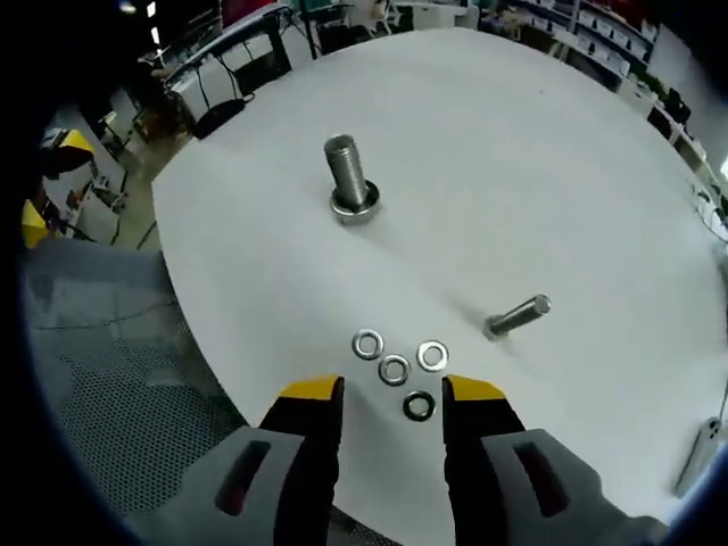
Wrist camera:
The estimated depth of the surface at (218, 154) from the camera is 26 centimetres.
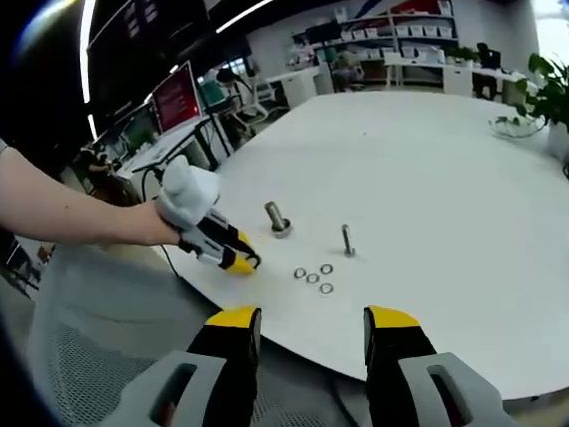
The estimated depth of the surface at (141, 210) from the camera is 24 centimetres.
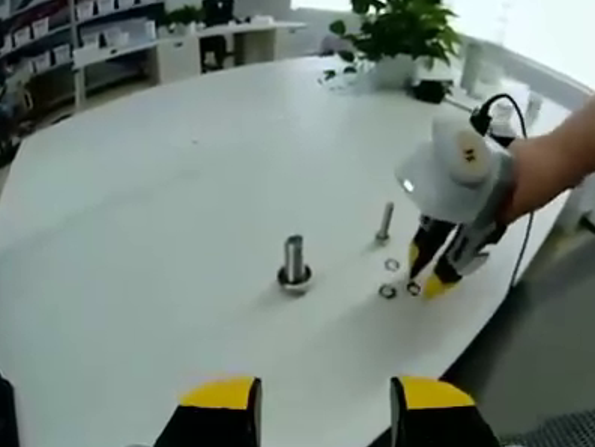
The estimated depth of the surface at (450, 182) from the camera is 19 centimetres.
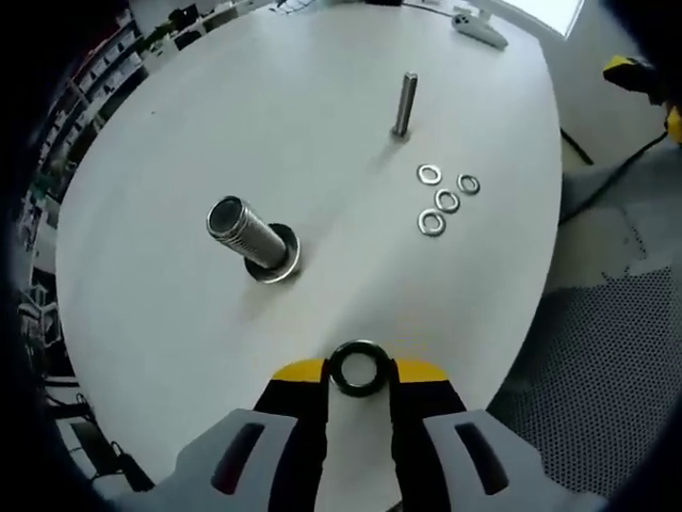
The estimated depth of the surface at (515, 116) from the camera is 18 centimetres.
